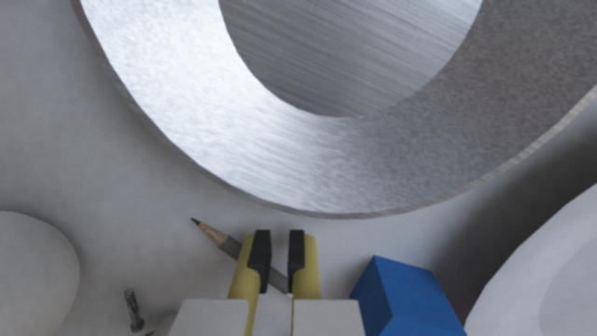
> From the TCP, which is closer: the spot at pixel (357, 89) or the bolt at (133, 311)?
The spot at pixel (357, 89).
> For the fingers to point straight at the cube at (403, 301), how much horizontal and vertical travel is needed, in cm?
5.6 cm to the right, 1.9 cm down.
> vertical gripper-frame offset to the spot at pixel (3, 196), in cm?
1.5 cm up.
